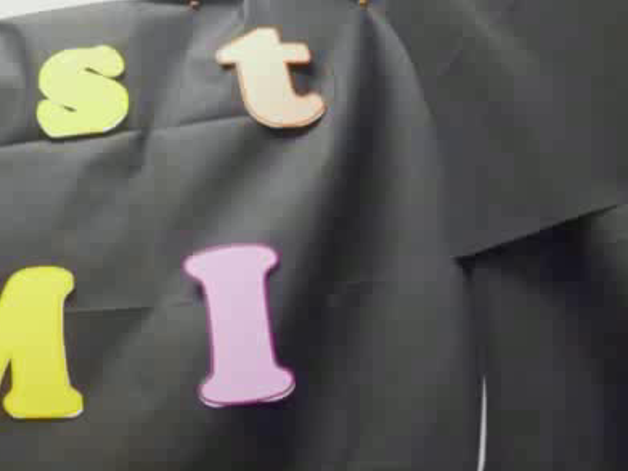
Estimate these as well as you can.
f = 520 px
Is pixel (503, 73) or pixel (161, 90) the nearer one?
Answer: Going with pixel (503, 73).
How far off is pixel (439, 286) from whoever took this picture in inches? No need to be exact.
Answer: It's roughly 35 inches from the lens.
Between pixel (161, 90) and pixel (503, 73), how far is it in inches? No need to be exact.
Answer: It comes to 25 inches.
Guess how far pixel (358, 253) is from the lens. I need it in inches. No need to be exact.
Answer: It's about 36 inches away.
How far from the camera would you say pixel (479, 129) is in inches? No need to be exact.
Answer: 33 inches, roughly.
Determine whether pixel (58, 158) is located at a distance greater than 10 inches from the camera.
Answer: Yes
